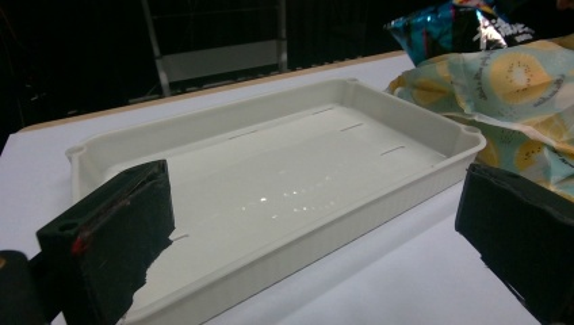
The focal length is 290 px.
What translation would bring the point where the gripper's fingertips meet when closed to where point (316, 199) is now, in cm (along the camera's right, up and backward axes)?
(1.5, -2.4, -13.9)

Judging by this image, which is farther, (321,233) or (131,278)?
(321,233)

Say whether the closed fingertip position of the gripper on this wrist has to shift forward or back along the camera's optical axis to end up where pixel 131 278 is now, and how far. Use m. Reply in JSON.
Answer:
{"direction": "back", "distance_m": 0.041}

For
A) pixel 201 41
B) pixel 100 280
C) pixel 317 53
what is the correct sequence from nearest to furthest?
pixel 100 280, pixel 201 41, pixel 317 53

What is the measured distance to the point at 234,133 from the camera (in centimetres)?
34.2

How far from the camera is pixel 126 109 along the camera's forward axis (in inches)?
16.89

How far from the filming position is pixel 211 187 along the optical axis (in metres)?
0.27

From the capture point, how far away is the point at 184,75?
174.7 cm

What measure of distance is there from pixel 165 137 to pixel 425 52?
0.32 metres

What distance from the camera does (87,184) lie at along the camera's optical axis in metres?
0.24

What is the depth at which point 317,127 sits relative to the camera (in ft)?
1.17

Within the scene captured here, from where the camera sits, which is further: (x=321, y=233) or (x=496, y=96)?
(x=496, y=96)

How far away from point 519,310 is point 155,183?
0.692 feet

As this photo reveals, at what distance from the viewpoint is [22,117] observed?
1.19 metres

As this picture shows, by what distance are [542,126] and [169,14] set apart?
6.035ft

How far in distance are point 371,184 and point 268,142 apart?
0.12 metres

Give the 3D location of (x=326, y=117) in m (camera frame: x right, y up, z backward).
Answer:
(0.051, 0.059, -0.379)

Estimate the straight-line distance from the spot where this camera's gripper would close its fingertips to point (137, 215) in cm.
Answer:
6.2

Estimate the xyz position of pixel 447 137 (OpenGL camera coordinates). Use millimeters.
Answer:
(156, 25, -285)

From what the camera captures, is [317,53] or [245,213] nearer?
[245,213]

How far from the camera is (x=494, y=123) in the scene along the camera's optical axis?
258 millimetres

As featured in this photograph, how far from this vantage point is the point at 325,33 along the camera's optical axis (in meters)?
2.24

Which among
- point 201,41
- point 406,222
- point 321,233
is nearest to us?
point 321,233

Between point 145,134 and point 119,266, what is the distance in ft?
0.83

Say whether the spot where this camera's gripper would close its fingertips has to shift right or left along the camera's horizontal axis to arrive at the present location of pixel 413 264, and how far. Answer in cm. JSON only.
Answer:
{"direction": "right", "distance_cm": 7.6}

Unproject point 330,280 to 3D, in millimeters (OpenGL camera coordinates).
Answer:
(28, -76, -190)

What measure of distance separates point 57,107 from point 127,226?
2039mm
